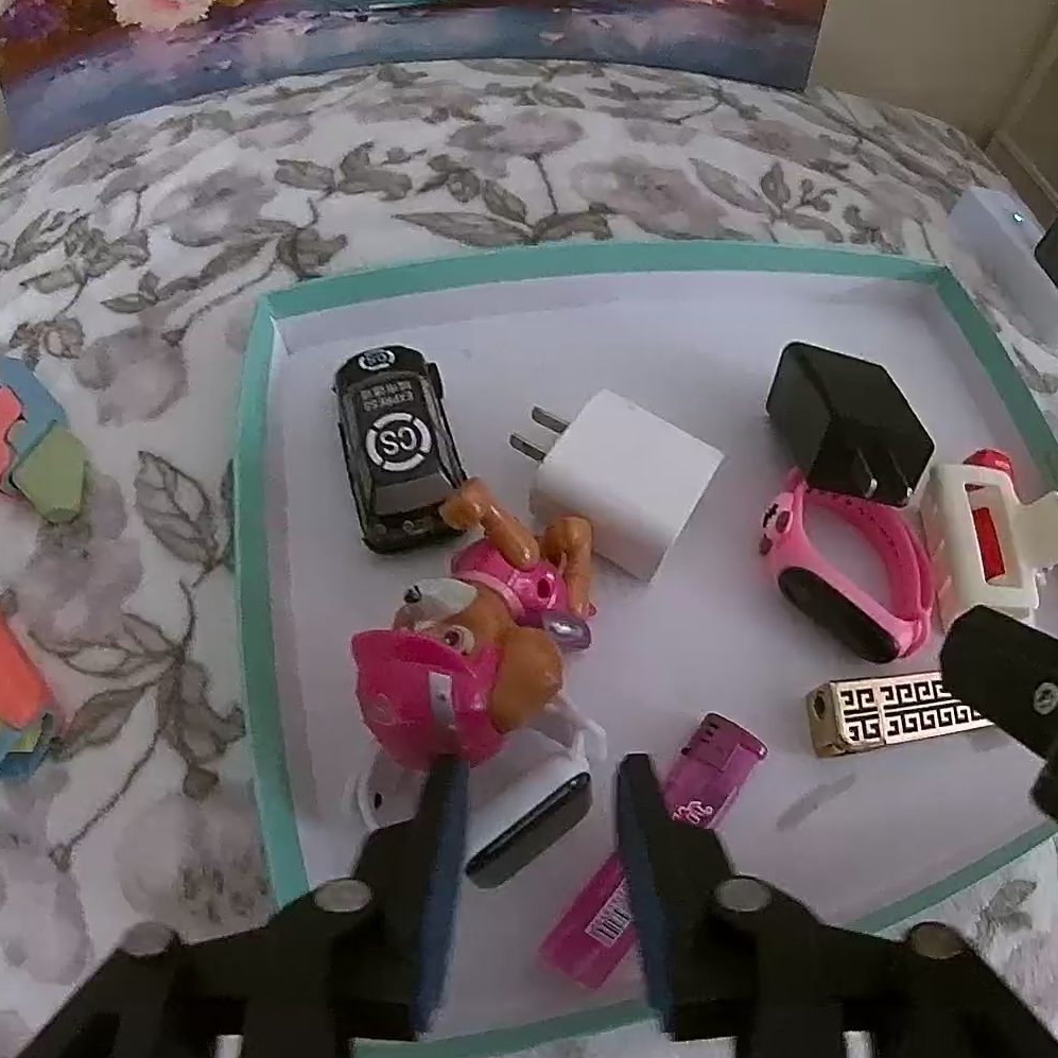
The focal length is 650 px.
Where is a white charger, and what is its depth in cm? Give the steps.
Location: (629, 477)
Opposite edges: (551, 443), (688, 520)
Apparent size = √((688 - 551)² + (520 - 443)²) = 157 px
Real size ≈ 4.3 cm
Distance from the camera = focal length × real size / apparent size = 650 × 4.3 / 157 = 17.8 cm
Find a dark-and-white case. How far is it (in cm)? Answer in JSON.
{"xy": [526, 821], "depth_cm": 13.8}
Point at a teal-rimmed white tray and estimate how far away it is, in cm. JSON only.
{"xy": [250, 471], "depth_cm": 17.3}
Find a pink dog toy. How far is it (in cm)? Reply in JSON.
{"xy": [463, 652], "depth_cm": 13.1}
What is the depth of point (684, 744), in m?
0.177
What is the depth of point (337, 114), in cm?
28.3
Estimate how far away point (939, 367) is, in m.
0.238
